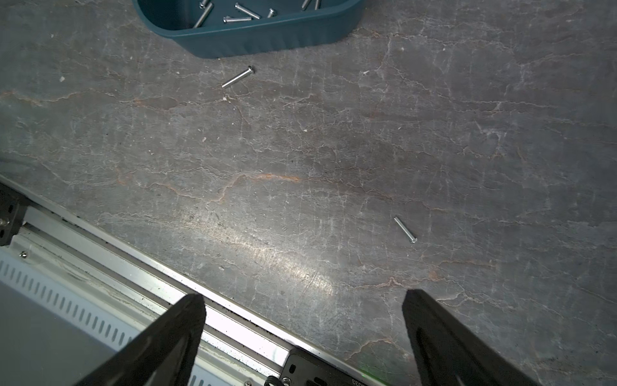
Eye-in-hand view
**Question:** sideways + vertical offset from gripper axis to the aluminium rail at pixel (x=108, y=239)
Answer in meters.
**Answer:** The gripper should go 0.266 m left and 0.101 m down.

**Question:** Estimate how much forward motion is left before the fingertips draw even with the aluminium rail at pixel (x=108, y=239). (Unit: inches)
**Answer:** 6.5 in along the approach axis.

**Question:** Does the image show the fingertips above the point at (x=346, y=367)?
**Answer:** Yes.

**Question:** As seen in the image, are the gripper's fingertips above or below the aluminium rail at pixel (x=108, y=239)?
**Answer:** The gripper's fingertips appear below the aluminium rail at pixel (x=108, y=239) in the image.

